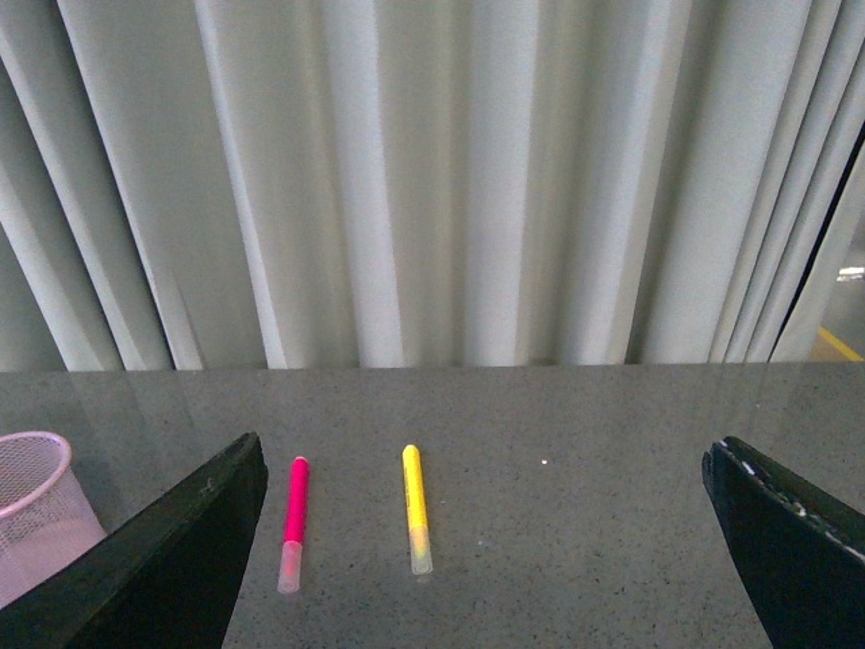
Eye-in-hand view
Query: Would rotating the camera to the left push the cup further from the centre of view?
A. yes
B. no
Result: B.
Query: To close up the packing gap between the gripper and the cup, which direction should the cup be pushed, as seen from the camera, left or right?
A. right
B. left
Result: A.
